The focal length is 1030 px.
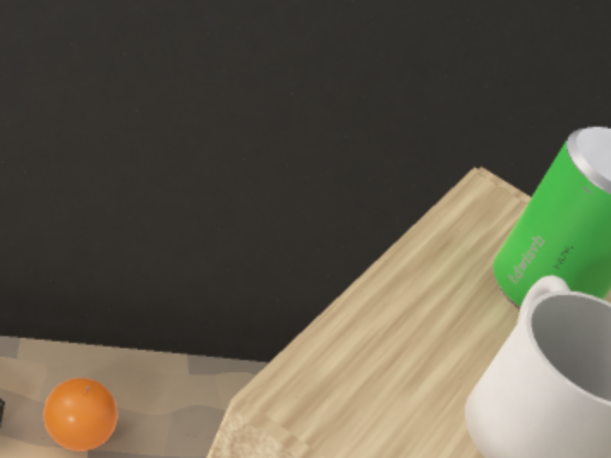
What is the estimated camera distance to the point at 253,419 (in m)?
0.536

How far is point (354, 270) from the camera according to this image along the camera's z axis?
4.227ft

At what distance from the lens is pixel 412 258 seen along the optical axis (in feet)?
2.258

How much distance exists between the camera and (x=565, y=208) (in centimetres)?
63.6

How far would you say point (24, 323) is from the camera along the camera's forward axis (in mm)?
1256
